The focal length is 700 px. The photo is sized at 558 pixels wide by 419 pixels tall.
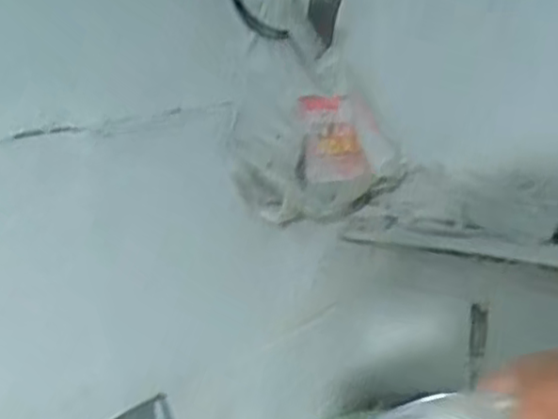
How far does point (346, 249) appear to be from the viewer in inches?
52.41

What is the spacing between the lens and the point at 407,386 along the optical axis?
4.597ft

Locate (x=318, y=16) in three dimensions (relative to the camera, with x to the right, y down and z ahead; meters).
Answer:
(0.065, -0.317, 1.144)

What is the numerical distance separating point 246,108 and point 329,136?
0.144 metres

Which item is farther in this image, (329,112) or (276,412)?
(276,412)

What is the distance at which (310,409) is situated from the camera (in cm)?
136.4

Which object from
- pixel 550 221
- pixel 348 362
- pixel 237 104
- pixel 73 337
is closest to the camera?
pixel 73 337

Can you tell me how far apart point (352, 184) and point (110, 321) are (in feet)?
1.415

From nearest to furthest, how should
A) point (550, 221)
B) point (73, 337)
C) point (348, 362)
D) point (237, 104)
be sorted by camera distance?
1. point (73, 337)
2. point (237, 104)
3. point (550, 221)
4. point (348, 362)

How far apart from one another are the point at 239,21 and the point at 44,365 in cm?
58.5

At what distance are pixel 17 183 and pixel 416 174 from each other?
79.4cm

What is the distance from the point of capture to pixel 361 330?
1.356m

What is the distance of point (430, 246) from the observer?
1293 millimetres

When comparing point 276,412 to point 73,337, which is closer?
point 73,337

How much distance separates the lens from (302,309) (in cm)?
129.2

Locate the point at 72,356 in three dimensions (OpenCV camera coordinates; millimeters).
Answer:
(-283, 202, 967)

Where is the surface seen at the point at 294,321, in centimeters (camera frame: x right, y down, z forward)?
(3.0, 20.8, 128.9)

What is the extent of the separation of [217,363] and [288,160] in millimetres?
377

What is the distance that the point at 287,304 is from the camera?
4.154ft

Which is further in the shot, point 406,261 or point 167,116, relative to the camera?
point 406,261

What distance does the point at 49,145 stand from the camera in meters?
0.880

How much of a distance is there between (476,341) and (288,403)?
0.392 metres

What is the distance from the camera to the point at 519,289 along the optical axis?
122.7 centimetres
